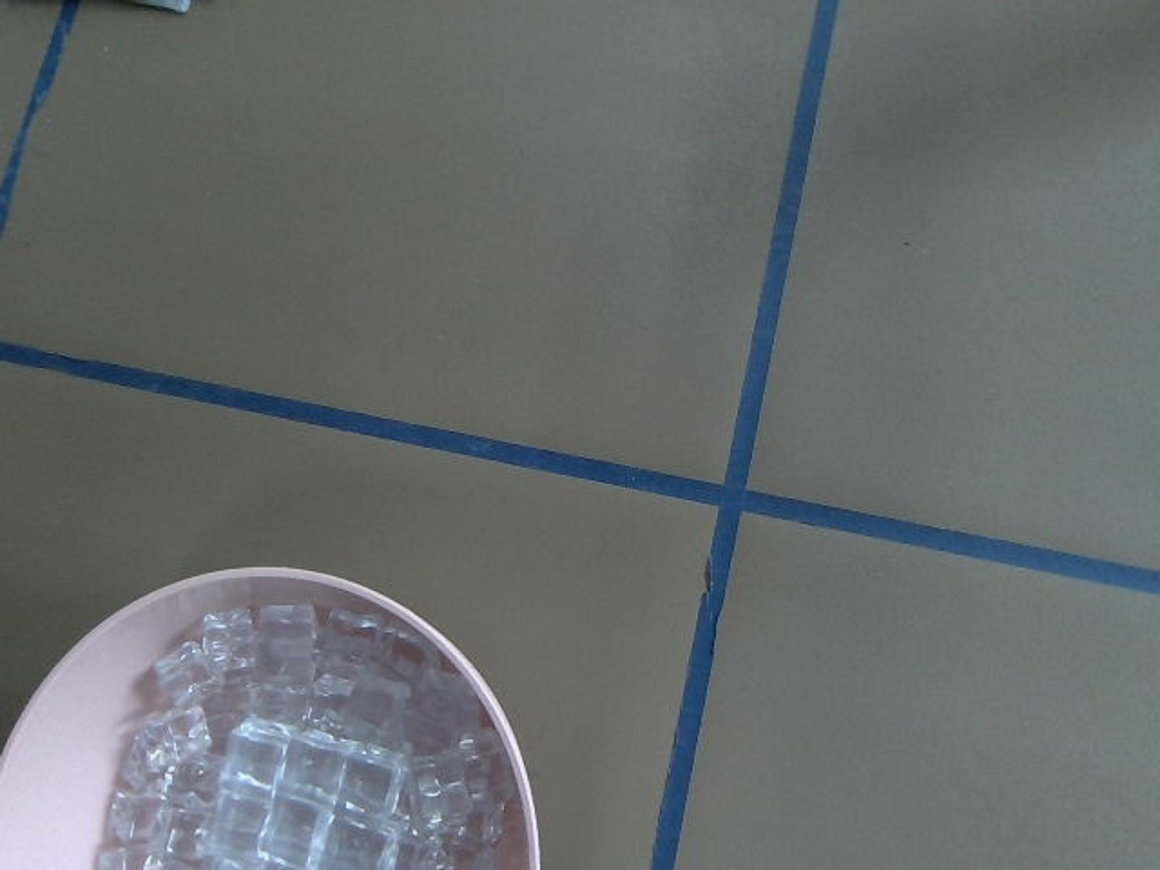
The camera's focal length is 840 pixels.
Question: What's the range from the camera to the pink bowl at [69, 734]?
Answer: 325 millimetres

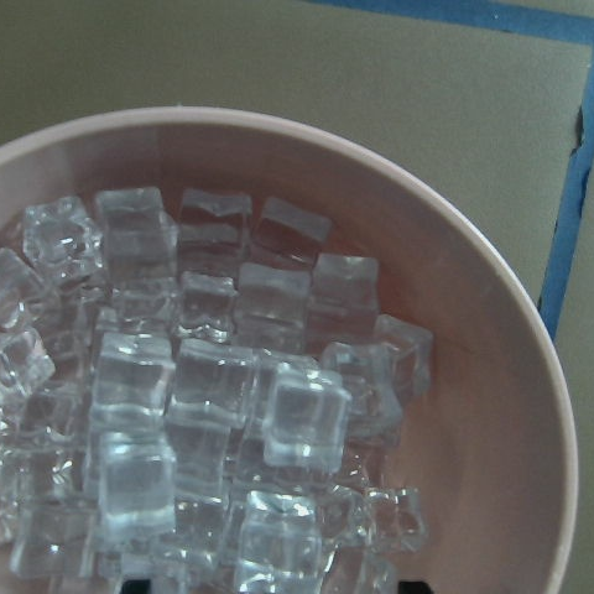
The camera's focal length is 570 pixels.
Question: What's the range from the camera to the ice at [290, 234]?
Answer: 185 millimetres

